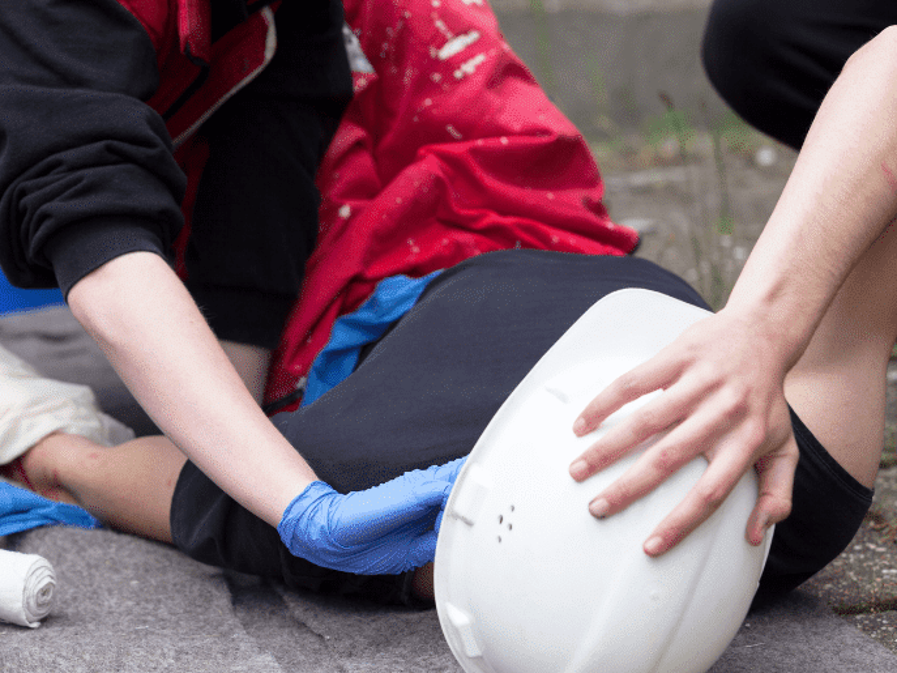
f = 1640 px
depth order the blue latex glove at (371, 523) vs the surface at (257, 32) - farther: The surface at (257, 32)
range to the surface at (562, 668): 1.071 m
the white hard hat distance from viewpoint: 1.047 m
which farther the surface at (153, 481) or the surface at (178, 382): The surface at (153, 481)
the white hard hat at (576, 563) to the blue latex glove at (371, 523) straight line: 0.174 m
